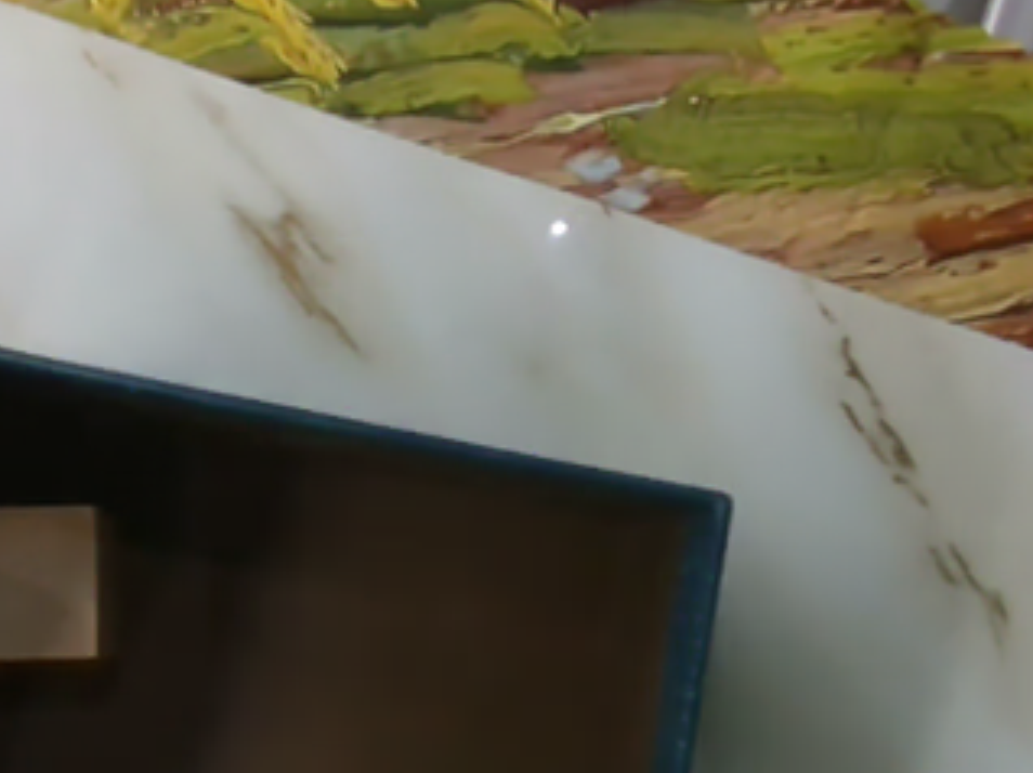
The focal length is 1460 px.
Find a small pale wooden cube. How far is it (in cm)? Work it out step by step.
Position in the image: (21, 576)
Edge pixels: (19, 508), (19, 660)
Apparent size = 660 − 508 = 152 px
Physical size ≈ 3.1 cm
Depth = focal length × physical size / apparent size = 1460 × 3.1 / 152 = 29.8 cm
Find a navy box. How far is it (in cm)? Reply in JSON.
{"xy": [410, 605], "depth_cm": 32.0}
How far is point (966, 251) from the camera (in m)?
0.325
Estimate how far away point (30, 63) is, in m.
0.336
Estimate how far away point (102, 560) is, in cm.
30.2
